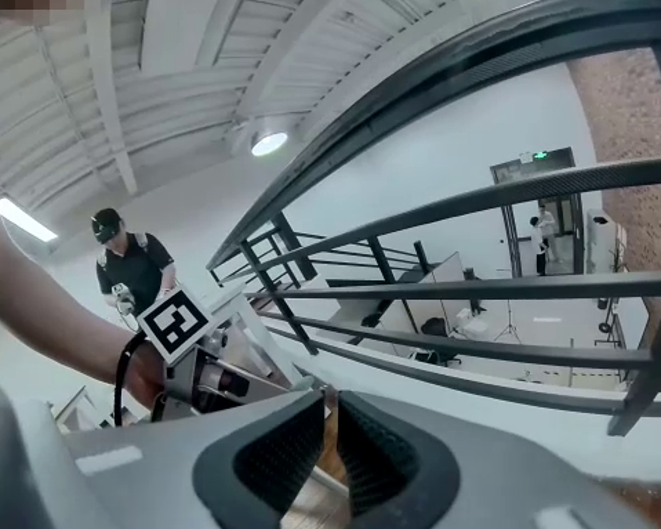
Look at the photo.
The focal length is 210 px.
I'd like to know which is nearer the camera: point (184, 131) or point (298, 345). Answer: Point (298, 345) sits closer.
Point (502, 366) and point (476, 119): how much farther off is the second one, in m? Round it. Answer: Point (476, 119) sits 0.7 metres further back.
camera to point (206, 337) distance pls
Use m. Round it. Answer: It's roughly 0.2 metres from the lens.
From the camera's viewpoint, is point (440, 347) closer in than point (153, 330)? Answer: No.
